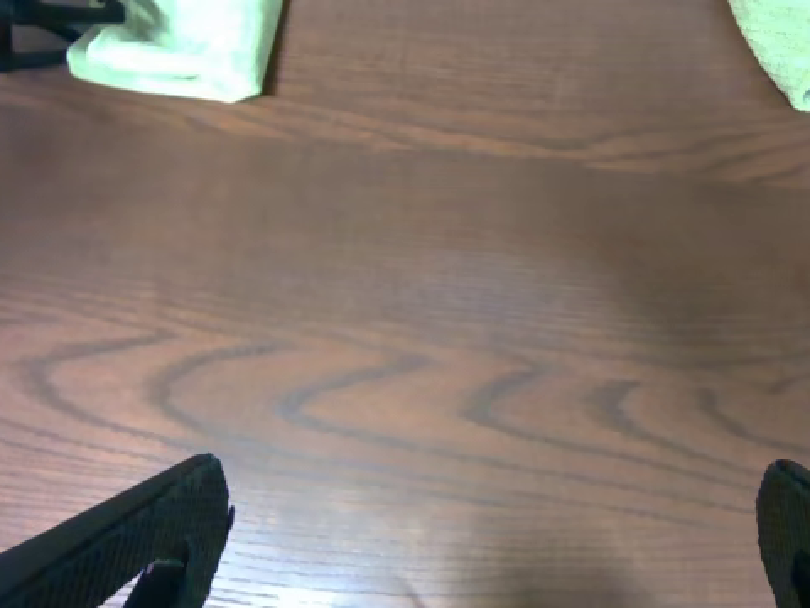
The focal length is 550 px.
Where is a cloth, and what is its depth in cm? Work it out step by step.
Location: (179, 48)
Edges: (68, 51), (270, 51)
Size in pixels = 270 - 68 = 202 px
Real size ≈ 16.2 cm
Distance = focal length · real size / size in pixels = 550 · 16.2 / 202 = 44.1 cm
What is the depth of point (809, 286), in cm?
43.8
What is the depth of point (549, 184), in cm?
46.1
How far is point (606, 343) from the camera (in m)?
0.421
